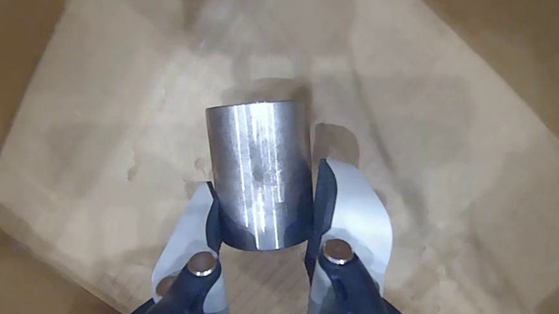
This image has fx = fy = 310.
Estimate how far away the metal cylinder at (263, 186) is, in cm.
10.1
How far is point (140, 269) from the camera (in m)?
0.17
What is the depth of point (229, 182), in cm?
10.3
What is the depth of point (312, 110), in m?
0.13
